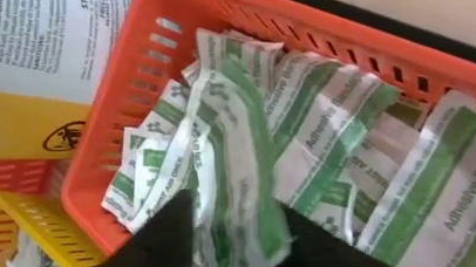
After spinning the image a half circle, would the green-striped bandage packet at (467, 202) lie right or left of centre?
Left.
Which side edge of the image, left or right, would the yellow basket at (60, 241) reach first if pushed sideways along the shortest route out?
Left.
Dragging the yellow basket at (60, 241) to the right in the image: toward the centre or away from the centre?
Toward the centre.
